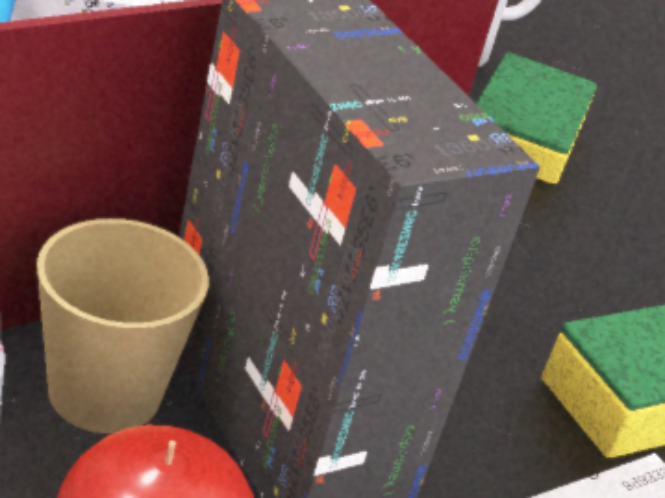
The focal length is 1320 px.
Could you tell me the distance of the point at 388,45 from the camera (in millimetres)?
542

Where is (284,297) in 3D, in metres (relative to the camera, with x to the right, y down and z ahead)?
(-0.020, 0.020, 0.547)

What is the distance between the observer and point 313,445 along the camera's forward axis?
543 millimetres

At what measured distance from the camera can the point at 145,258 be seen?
2.023 ft

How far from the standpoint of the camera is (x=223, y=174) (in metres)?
0.581

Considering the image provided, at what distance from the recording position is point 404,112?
19.73 inches

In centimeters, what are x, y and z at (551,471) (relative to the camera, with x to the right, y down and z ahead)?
(10.6, 10.8, 65.1)

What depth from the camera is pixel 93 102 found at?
59.0 centimetres

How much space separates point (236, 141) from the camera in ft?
1.856

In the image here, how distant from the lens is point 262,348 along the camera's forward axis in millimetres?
572

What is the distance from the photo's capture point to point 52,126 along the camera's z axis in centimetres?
58.4
